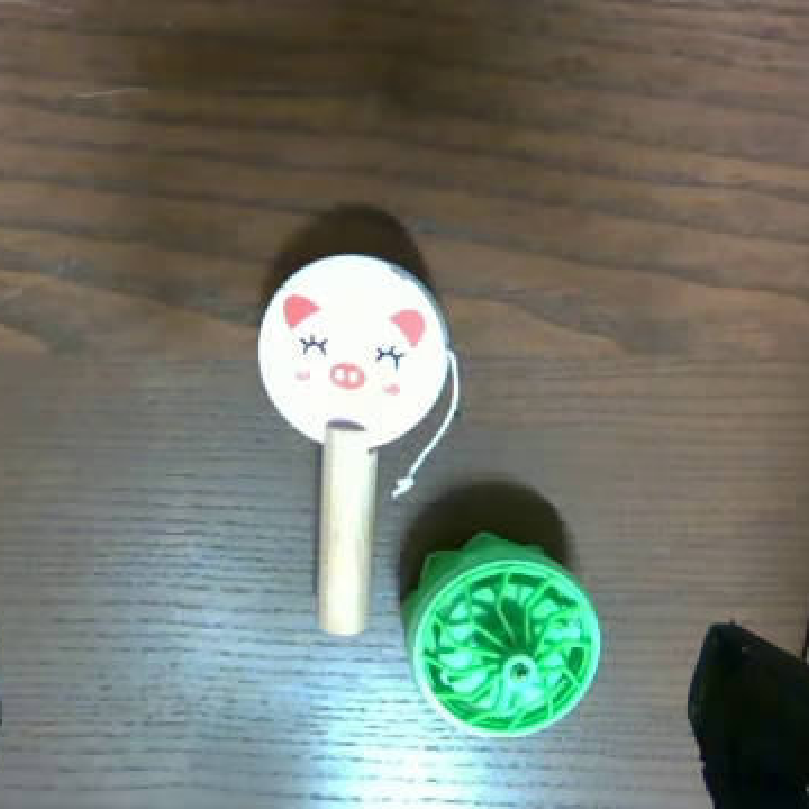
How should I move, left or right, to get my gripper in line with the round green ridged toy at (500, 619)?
Right.
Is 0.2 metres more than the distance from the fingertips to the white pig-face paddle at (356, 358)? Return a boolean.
True
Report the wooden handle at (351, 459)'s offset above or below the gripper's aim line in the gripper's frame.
Down 0.024 metres.
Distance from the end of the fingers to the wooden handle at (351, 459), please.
0.098 metres.
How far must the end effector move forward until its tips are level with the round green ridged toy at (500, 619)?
0.076 metres.
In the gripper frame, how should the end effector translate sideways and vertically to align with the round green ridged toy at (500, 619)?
Right 0.044 metres; down 0.062 metres.
